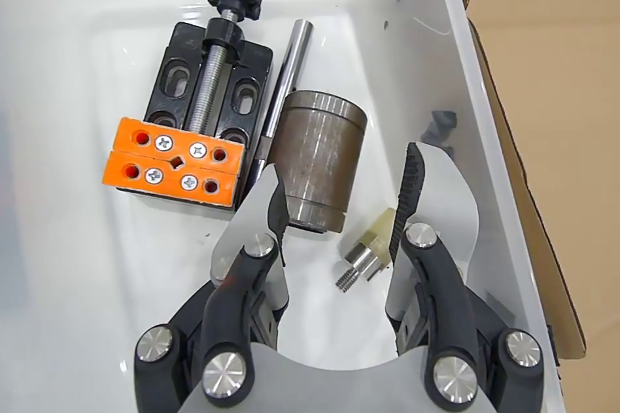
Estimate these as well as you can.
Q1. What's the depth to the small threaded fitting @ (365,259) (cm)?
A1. roughly 19.4 cm

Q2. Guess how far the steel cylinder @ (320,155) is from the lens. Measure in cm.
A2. roughly 16.8 cm

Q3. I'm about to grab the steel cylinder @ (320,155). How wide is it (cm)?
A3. roughly 4.8 cm

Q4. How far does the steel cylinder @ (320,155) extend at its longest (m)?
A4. roughly 0.071 m

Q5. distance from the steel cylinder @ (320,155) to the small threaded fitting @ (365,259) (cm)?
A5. roughly 7.2 cm

